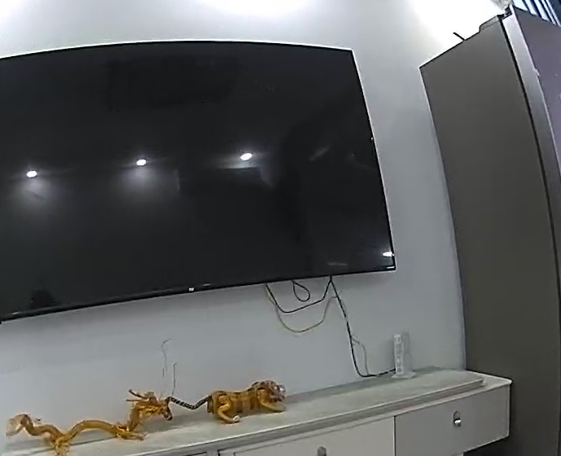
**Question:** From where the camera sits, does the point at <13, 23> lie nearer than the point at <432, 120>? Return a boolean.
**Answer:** true

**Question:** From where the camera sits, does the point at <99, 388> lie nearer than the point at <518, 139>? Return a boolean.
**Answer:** true

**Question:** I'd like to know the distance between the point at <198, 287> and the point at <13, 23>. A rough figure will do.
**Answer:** The vector from the point at <198, 287> to the point at <13, 23> has a length of 1.2m.

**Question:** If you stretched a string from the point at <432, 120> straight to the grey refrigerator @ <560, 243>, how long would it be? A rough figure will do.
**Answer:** Taking depth into account, the point at <432, 120> and the grey refrigerator @ <560, 243> are 0.8m apart.

